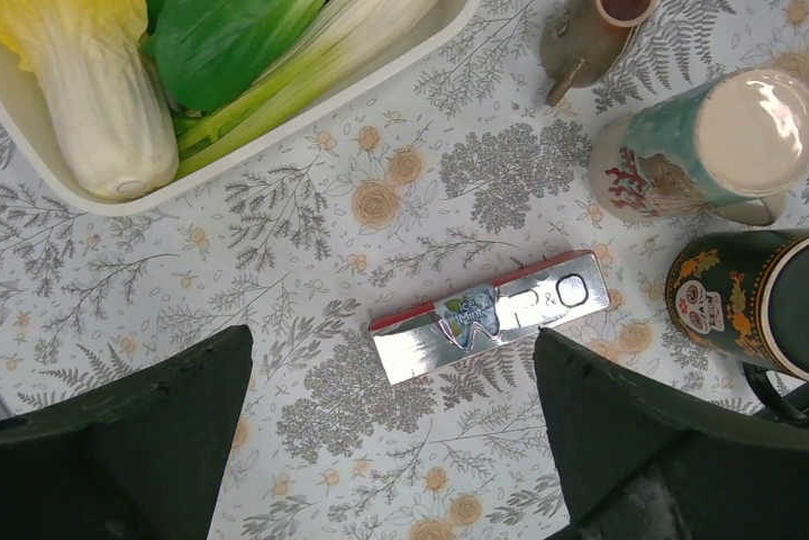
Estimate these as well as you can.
From the camera's angle, does the small brown mug at (587, 36) head right if it's pushed away from the handle at (758, 216)?
Answer: no
If pixels are streamed from the bottom row upward, does the small brown mug at (587, 36) arrive after the handle at (758, 216)?
Answer: yes
If a strip of tape covers one side edge of the picture far enough to hide the handle at (758, 216) but not the small brown mug at (587, 36), which edge is it on: left or right?
Answer: right
